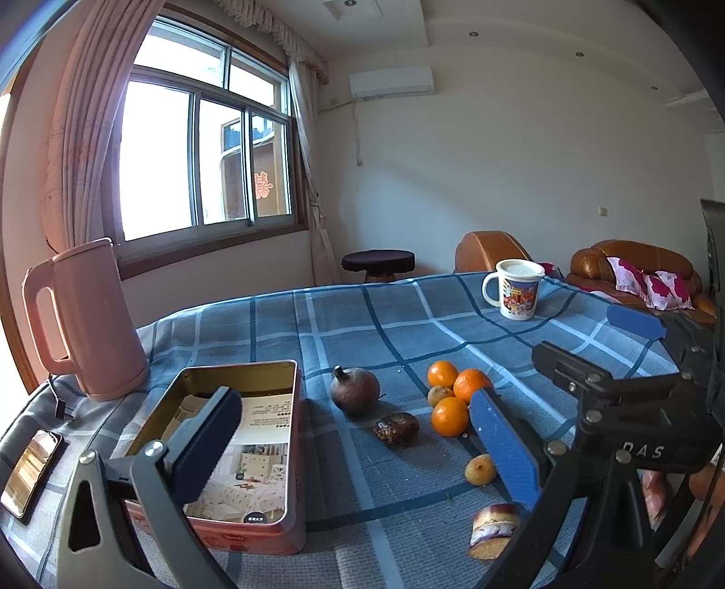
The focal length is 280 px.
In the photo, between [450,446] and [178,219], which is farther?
[178,219]

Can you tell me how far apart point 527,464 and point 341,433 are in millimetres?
207

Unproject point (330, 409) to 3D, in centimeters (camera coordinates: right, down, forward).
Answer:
(-2.5, 10.5, 27.9)

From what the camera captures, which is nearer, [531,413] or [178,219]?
[531,413]

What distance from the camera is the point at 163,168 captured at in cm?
103.9

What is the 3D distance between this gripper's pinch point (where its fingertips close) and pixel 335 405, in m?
0.170

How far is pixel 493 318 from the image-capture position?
48.2 cm

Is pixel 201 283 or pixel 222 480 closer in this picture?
pixel 222 480

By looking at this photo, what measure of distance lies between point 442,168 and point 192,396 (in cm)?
256.3

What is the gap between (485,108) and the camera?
1841 mm

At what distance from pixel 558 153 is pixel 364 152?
192.4cm

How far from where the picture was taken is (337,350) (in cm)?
40.1

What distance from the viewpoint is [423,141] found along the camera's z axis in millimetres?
2144

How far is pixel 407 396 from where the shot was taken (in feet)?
0.974

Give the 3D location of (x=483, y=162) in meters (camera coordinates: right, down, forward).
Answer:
(1.173, -1.334, 2.054)

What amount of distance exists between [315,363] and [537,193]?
2.653m

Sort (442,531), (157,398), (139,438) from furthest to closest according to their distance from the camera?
(157,398)
(139,438)
(442,531)

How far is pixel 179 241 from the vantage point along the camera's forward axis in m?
1.197

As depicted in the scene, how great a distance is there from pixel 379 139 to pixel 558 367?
2.696 metres

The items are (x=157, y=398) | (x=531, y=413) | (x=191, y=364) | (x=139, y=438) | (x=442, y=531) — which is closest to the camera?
(x=442, y=531)

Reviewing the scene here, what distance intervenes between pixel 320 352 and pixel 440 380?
0.175 m

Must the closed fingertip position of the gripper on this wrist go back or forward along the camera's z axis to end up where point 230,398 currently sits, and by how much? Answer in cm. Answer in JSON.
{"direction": "back", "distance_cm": 3.0}

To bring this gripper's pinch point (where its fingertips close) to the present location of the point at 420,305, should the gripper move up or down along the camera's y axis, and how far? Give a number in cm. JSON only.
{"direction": "up", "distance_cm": 4.3}

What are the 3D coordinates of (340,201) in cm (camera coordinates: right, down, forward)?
(-13.9, -106.1, 257.1)

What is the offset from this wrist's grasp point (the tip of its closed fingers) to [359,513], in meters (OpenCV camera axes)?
(0.004, 0.112, 0.030)

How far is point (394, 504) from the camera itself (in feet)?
0.543

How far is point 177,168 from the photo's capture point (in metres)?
1.128
